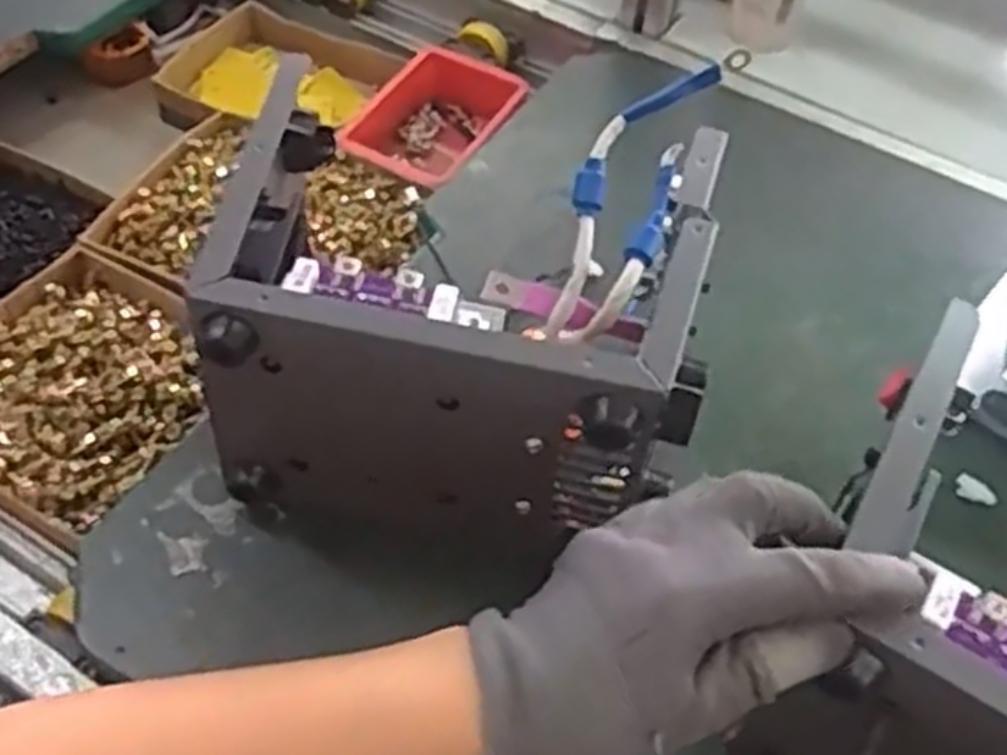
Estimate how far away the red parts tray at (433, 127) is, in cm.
85.8
